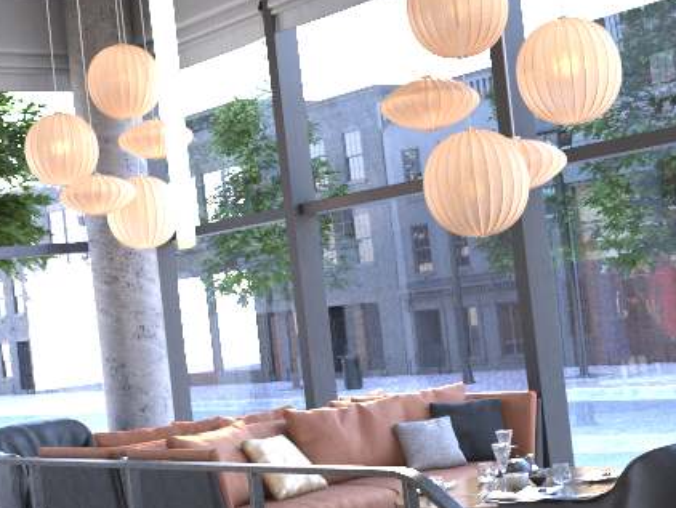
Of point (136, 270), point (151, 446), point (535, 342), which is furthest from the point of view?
point (136, 270)

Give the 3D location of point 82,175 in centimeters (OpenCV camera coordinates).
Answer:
(-164, -51, 920)

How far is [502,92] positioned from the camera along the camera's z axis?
794 cm

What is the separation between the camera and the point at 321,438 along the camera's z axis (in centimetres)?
753

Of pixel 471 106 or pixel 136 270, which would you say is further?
pixel 136 270

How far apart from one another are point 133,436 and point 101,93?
2.54m

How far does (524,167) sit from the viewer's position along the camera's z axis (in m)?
6.22

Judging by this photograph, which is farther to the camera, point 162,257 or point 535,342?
point 162,257

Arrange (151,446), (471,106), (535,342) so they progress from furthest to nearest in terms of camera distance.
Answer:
(535,342) → (151,446) → (471,106)

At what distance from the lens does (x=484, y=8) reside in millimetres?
6326

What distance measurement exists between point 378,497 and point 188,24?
4.50 meters

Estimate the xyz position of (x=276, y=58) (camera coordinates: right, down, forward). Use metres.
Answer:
(-0.41, -1.31, 9.54)

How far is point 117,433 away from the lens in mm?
7456

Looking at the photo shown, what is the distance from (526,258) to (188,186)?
5299mm

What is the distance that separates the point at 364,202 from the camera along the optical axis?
9009mm

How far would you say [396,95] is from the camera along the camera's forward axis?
6552mm

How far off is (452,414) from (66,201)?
275 cm

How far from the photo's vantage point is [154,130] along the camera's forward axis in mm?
8793

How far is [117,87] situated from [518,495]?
4802 mm

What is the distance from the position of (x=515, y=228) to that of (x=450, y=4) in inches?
77.0

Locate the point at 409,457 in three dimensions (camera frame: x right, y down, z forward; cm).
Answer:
(38, 109, 757)

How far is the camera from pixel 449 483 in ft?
21.8
